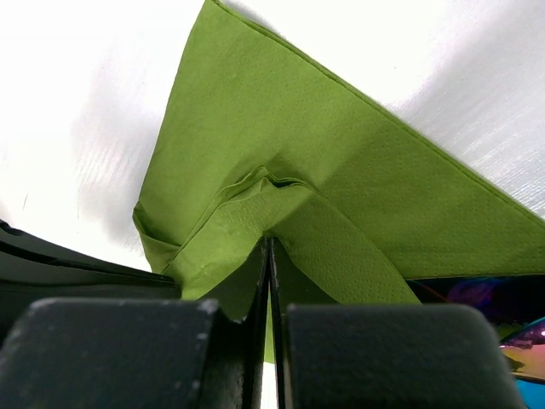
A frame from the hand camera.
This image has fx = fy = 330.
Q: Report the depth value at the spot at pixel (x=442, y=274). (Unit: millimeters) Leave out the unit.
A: 117
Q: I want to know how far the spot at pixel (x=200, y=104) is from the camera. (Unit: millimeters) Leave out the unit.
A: 147
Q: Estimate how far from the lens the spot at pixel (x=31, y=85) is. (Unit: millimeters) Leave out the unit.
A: 205
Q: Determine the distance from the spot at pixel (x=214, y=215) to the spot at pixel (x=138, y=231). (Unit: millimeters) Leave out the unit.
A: 58
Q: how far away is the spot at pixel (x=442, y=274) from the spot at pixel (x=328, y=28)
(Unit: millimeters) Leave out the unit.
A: 95
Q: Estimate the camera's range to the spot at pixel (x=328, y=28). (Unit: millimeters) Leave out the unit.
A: 114
